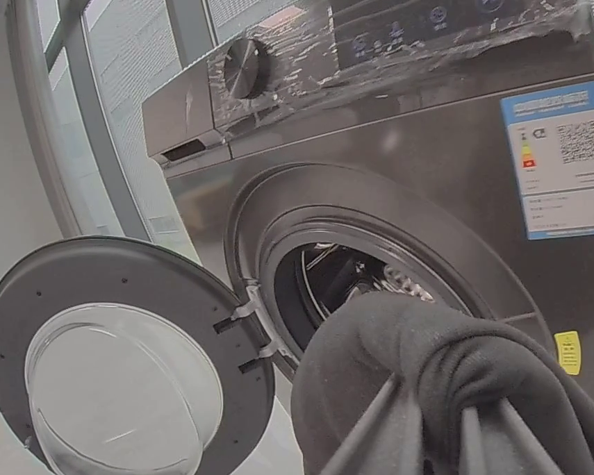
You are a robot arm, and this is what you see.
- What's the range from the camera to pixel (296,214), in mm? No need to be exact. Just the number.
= 407
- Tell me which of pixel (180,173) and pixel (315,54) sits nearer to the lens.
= pixel (315,54)
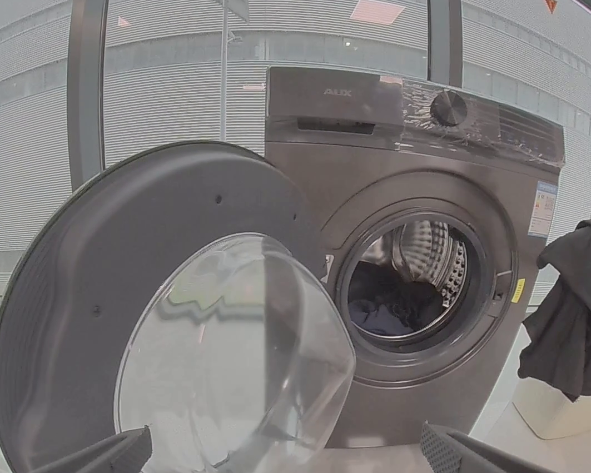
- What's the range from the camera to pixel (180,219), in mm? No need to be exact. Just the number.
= 205
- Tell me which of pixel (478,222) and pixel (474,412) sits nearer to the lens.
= pixel (478,222)
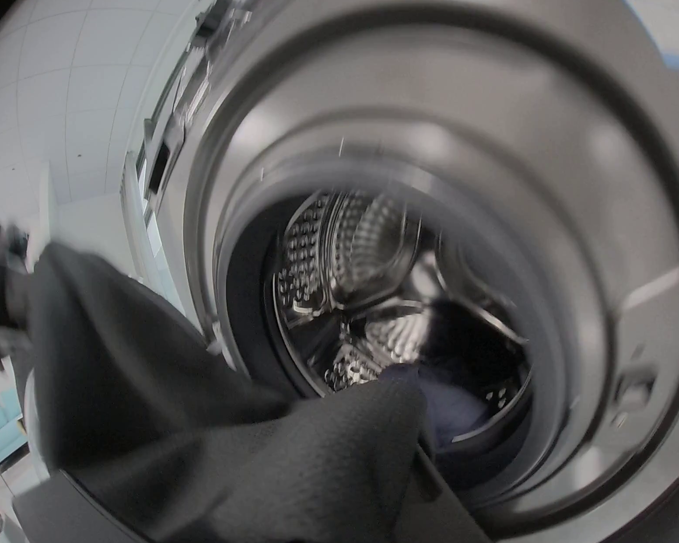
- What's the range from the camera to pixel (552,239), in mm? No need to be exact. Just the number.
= 65
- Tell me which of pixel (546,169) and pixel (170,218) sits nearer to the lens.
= pixel (546,169)
